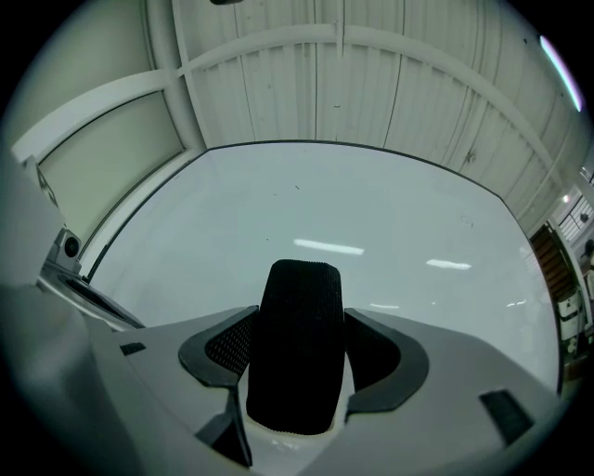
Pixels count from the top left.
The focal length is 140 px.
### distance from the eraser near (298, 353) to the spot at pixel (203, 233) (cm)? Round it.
18 centimeters

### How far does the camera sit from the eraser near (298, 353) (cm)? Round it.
8 centimeters

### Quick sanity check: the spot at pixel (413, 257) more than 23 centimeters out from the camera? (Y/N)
N

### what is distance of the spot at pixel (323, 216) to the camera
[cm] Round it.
18 centimeters

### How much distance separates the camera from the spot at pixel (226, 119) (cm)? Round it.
118 centimeters

